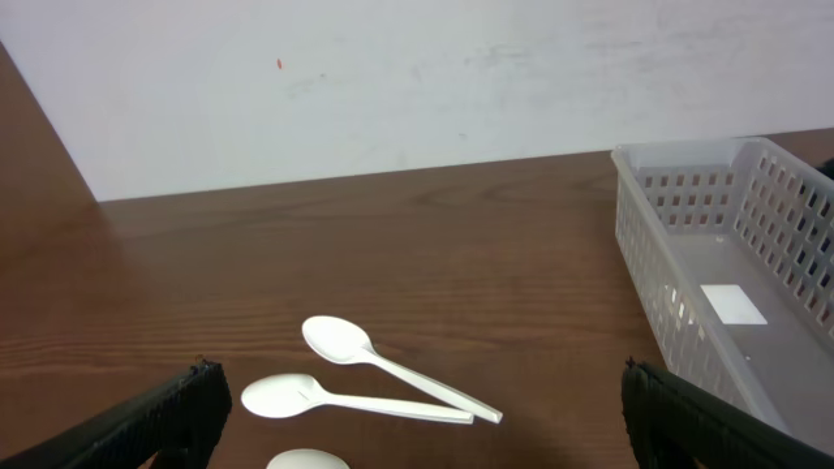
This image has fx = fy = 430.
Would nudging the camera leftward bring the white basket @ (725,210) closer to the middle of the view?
No.
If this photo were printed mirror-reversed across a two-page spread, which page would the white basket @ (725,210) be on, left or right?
Left.
